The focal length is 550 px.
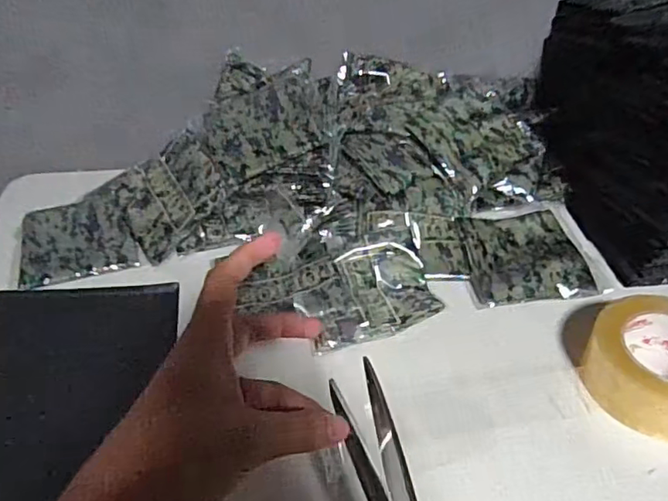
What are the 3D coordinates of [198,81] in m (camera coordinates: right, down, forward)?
(-0.168, -0.209, 0.679)

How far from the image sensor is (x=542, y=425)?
0.472 metres

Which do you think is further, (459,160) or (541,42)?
(541,42)

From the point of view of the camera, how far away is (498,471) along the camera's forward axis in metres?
0.461

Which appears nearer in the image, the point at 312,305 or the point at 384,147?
the point at 312,305

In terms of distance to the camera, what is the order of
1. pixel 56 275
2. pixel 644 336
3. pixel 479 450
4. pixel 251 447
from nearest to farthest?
pixel 251 447, pixel 479 450, pixel 644 336, pixel 56 275

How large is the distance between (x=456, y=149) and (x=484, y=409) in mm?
296

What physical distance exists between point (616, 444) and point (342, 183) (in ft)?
1.199

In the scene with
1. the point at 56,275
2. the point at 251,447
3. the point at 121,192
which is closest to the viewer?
the point at 251,447

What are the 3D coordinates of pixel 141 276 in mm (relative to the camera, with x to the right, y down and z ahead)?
(-210, 28, 596)

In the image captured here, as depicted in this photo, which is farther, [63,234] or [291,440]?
[63,234]

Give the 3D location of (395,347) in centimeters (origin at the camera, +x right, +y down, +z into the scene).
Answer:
(5.8, 9.1, 52.6)

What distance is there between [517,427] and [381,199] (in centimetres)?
27.5

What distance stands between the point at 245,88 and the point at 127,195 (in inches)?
7.58

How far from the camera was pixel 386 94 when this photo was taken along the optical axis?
68.8 cm

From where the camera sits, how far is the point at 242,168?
0.601 m

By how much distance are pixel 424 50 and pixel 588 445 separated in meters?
0.480

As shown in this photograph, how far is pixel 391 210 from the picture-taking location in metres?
0.618

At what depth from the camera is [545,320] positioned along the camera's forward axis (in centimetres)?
54.9

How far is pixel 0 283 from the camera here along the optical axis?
0.576 metres

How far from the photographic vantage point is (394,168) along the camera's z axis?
0.619 meters

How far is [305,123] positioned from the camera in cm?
60.1

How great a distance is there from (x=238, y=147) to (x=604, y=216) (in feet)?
1.347
